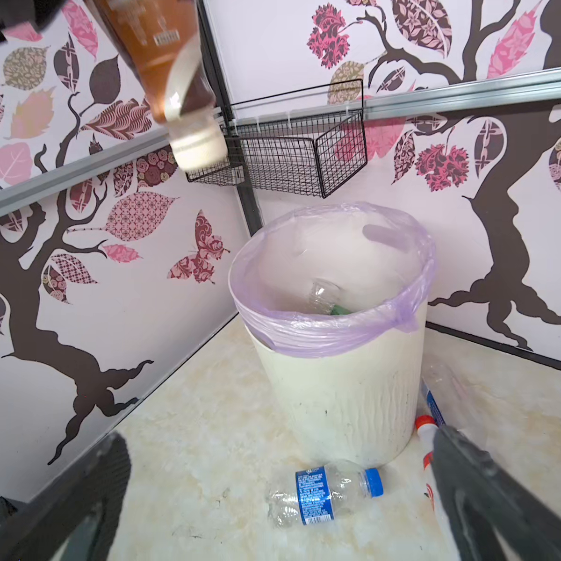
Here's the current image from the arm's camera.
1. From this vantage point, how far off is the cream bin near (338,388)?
Roughly 35.7cm from the viewpoint.
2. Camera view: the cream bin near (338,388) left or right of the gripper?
Right for the cream bin near (338,388).
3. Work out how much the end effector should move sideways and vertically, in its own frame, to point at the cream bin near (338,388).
The gripper should go 7.1cm to the right and 19.0cm down.
